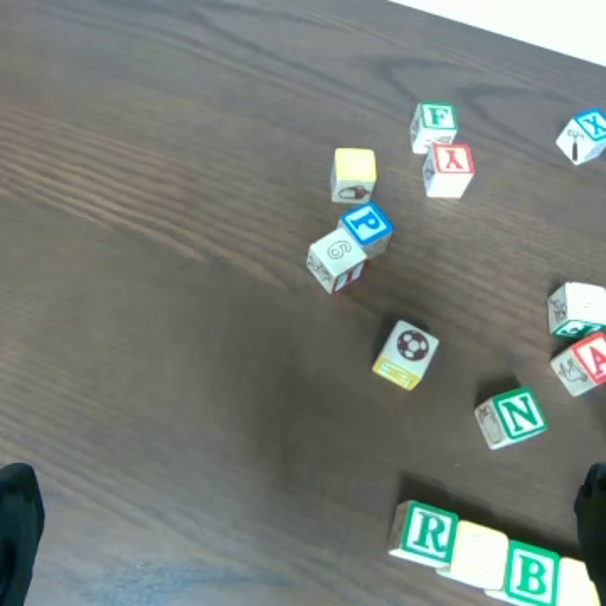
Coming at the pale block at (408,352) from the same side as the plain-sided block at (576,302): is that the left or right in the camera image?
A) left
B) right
B
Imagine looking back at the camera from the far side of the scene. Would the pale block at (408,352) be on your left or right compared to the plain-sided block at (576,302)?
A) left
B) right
B
